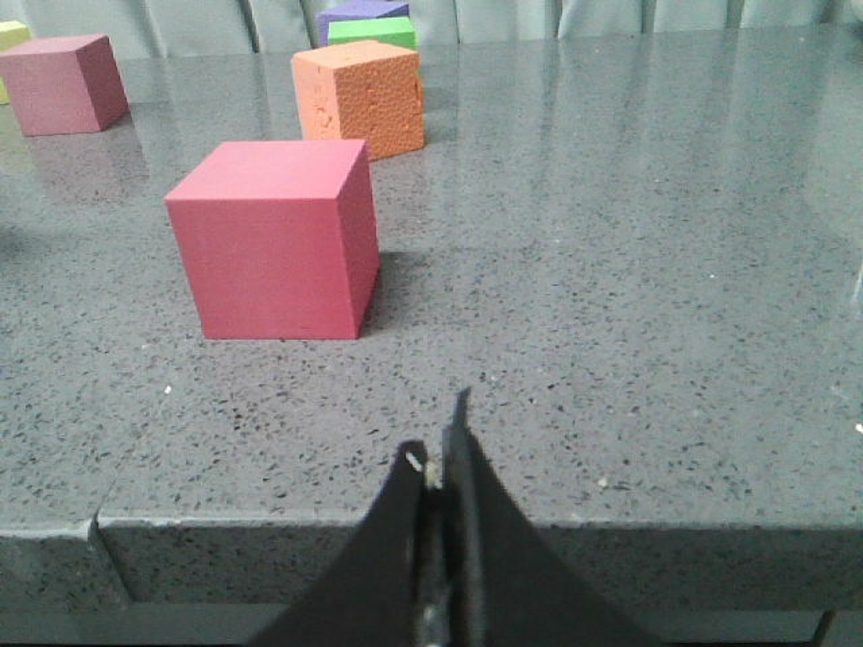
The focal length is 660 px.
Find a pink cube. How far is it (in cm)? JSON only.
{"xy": [274, 216], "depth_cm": 23.3}
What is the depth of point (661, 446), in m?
0.202
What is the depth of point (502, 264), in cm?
30.2
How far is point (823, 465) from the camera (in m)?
0.192
